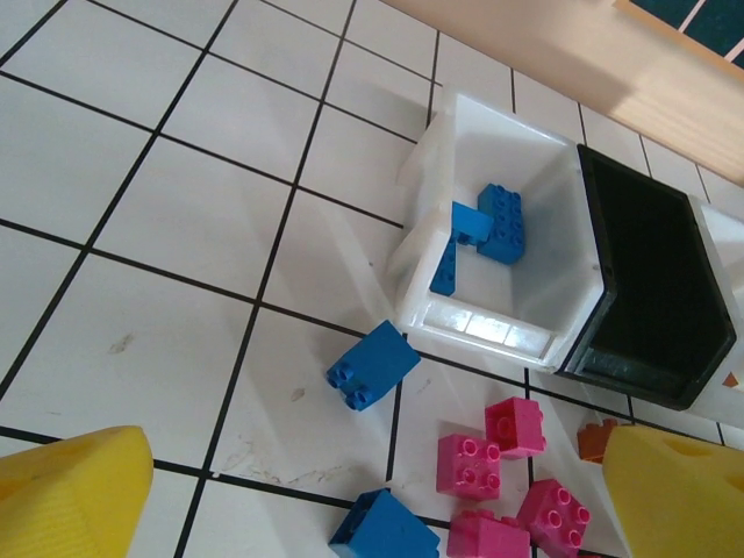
- If the blue lego at (x=378, y=528) were nudged slightly to the left from the camera's view, would the blue lego at (x=378, y=528) and the blue brick at (x=496, y=202) end up closer together or further apart?
[1] further apart
[2] closer together
- 1
- If the blue lego at (x=378, y=528) were spun around to face directly toward the blue brick at (x=496, y=202), which side of the picture would it be facing, left or right?
[1] right
[2] left
- 1
- If a flash went off at the camera, which object would its light reach first, the blue lego at (x=378, y=528) or the blue brick at (x=496, y=202)?
[1] the blue lego
[2] the blue brick
- 1
- A gripper starting at the camera moves straight at a fixed speed. Which of the blue brick at (x=496, y=202) or the blue lego at (x=378, y=528) takes less time to reach?
[1] the blue brick
[2] the blue lego
- 2
- In a sideways sweep starting at the far left edge of the camera view, does the gripper line up with the pink brick at (x=469, y=462) before or after its current spot?
[1] before
[2] after
- 2
